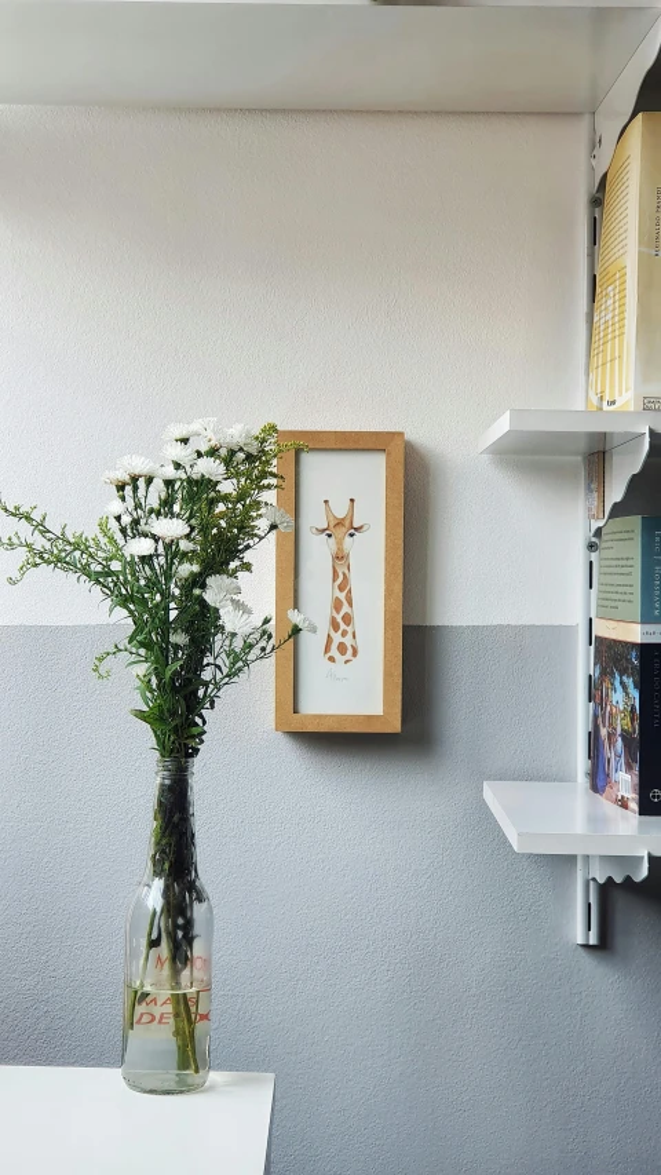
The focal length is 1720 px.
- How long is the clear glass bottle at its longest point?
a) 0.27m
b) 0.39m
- a) 0.27m
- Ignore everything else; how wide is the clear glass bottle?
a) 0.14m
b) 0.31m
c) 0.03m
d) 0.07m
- d) 0.07m
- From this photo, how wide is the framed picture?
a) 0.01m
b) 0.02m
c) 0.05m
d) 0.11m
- d) 0.11m
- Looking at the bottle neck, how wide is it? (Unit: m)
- 0.03m
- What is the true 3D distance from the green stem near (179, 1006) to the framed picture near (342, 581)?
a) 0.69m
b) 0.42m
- b) 0.42m
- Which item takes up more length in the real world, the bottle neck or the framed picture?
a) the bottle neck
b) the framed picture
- b) the framed picture
